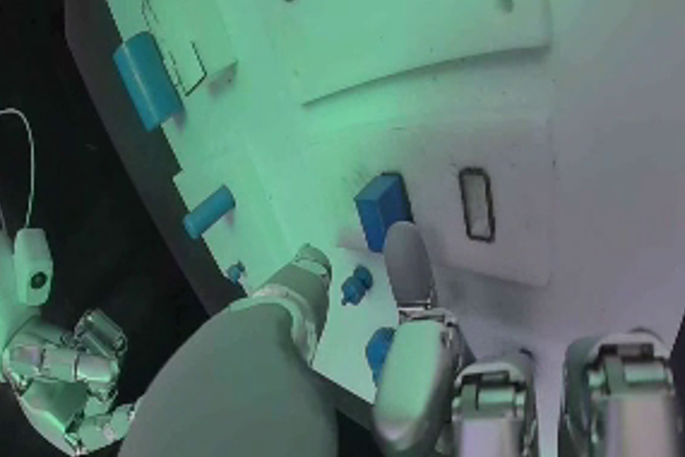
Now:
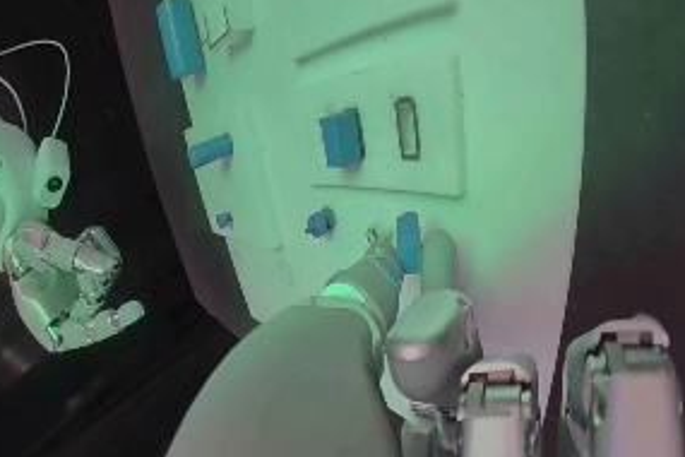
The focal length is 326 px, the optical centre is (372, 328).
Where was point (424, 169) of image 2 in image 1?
[501, 253]
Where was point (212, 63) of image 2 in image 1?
[192, 106]
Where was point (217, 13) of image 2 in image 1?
[186, 52]
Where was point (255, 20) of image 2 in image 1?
[237, 51]
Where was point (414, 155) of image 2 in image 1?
[486, 235]
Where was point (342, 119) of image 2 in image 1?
[386, 195]
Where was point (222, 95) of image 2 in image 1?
[210, 139]
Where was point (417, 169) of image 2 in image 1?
[490, 252]
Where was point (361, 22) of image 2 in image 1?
[400, 61]
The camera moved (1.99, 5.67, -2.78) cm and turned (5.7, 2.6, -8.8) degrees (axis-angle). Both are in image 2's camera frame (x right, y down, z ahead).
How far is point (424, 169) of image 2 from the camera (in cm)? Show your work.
Same point in image 1: (501, 253)
Lens distortion: too large to triangulate
Estimated depth ≈ 14.7 cm
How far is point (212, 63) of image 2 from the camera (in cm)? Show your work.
Same point in image 1: (192, 106)
Lens distortion: too large to triangulate
Estimated depth ≈ 23.8 cm
